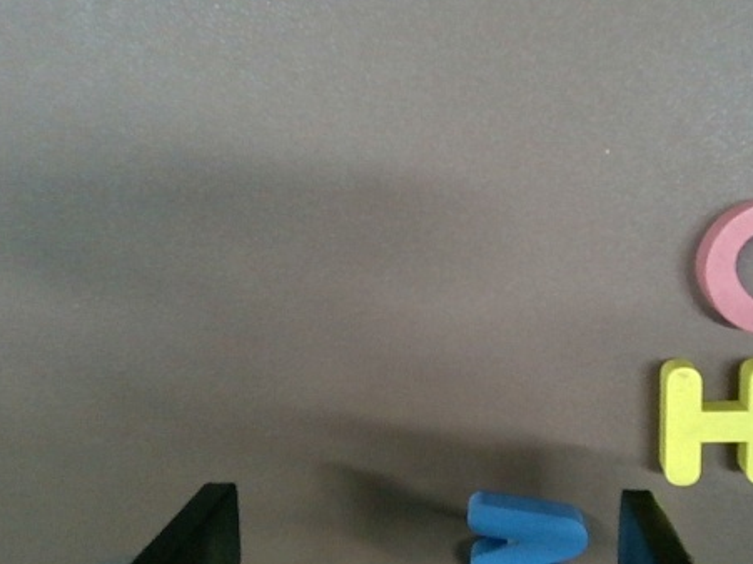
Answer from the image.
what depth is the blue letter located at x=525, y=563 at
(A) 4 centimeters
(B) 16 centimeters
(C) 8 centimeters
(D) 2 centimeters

B

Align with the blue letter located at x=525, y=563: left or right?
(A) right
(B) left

A

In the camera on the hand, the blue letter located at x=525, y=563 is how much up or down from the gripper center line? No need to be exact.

Down 1 centimeter

